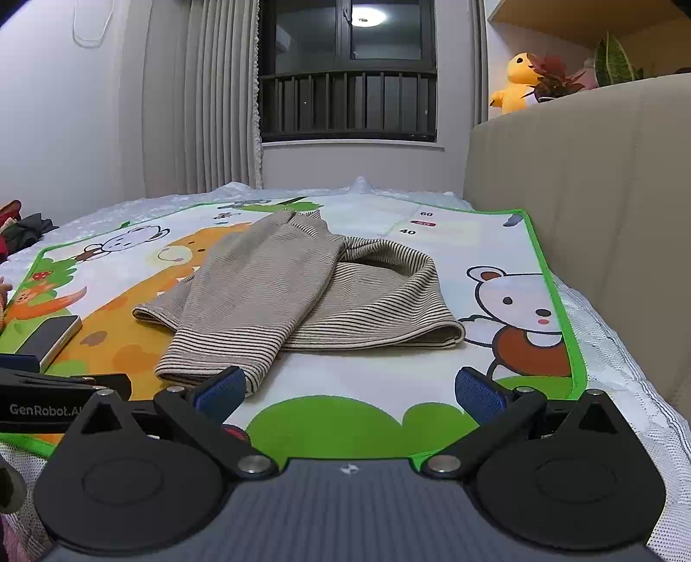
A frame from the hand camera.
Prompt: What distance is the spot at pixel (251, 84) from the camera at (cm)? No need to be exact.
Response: 186 centimeters.

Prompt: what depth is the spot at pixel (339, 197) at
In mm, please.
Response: 986 millimeters.

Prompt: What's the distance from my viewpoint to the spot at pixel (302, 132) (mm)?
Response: 2125 millimeters.

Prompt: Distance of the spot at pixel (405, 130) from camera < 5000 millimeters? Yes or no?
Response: Yes.

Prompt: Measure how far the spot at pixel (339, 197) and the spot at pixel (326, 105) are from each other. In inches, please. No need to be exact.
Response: 60 inches.

